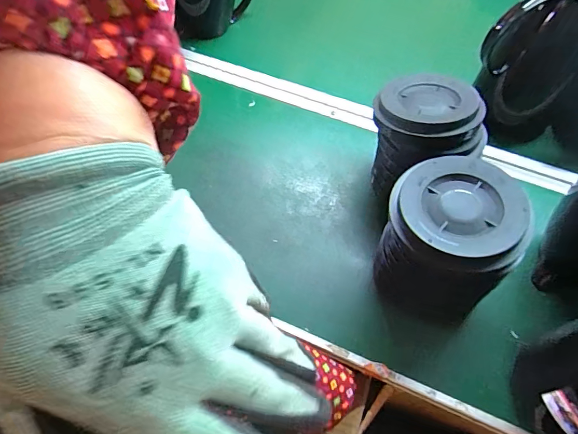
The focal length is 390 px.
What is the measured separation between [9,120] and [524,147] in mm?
658

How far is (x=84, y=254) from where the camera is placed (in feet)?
0.409

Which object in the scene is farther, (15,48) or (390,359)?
(390,359)

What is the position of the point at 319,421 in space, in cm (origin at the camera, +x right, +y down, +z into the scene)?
(1.4, 9.6, 18.0)

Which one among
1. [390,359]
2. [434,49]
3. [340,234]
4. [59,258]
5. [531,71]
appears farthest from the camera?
[434,49]

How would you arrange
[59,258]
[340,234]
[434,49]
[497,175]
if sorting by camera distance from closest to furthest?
1. [59,258]
2. [497,175]
3. [340,234]
4. [434,49]

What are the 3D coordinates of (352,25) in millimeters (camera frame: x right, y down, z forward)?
(175, -533, 1073)

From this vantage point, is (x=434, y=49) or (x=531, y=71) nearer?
(x=531, y=71)

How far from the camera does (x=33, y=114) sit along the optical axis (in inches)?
5.17

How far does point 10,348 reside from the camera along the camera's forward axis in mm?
113

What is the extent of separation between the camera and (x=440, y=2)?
36.42 inches

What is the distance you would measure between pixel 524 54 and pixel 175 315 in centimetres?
65.1

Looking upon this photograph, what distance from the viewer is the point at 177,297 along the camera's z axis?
0.437 ft

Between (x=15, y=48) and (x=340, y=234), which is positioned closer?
(x=15, y=48)

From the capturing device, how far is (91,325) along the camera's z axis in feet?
0.390

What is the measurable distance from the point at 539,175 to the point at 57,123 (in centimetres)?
59.3

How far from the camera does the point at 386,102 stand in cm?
45.4

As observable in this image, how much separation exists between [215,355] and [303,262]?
0.339 m

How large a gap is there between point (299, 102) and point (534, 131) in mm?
365

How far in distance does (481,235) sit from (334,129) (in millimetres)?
314

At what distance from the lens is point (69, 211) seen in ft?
0.412

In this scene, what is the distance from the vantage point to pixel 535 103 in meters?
0.583

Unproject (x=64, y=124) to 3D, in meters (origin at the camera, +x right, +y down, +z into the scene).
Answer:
(-0.078, -0.032, 0.134)
